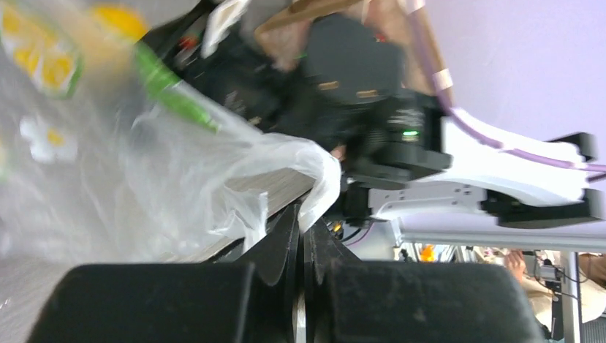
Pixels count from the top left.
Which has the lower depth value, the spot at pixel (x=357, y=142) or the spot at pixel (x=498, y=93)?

the spot at pixel (x=357, y=142)

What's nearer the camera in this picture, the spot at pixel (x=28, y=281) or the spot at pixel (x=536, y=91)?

the spot at pixel (x=28, y=281)

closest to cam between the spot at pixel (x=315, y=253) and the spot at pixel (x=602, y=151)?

the spot at pixel (x=315, y=253)

